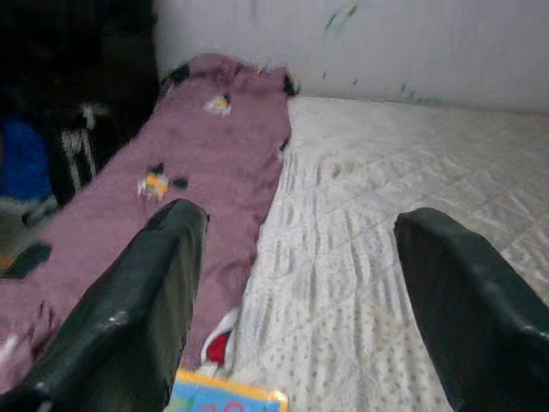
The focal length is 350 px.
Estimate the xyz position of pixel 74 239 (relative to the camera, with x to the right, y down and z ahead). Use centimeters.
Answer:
(-35.7, 6.9, 62.5)

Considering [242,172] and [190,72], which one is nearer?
[242,172]

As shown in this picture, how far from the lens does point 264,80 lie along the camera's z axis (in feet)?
4.137

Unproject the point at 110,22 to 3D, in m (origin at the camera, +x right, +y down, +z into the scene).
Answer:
(-0.451, -0.491, 0.963)

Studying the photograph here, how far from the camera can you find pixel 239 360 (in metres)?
0.476

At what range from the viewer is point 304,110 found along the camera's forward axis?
1236 mm

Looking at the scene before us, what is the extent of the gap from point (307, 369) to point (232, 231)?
27.6 centimetres

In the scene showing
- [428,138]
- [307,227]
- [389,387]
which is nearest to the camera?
[389,387]

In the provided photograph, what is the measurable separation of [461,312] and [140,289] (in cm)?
6.1

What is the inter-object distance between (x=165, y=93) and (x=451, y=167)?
40.02 inches

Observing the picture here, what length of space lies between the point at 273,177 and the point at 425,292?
76.5cm

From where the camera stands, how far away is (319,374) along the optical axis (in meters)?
0.463

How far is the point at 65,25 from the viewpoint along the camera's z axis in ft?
3.080

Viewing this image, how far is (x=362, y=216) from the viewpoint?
29.38 inches

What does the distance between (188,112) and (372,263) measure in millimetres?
730

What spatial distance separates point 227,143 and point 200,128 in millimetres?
118

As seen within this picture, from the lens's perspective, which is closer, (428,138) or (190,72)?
(428,138)

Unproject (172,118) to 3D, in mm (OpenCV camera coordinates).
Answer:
(-301, -245, 1040)

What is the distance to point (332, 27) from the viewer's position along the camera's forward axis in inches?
49.36

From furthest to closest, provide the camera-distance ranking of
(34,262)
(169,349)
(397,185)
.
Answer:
(397,185)
(34,262)
(169,349)

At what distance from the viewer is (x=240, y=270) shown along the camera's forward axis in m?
0.574

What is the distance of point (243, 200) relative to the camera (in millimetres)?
738

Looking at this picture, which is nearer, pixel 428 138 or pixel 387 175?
pixel 387 175
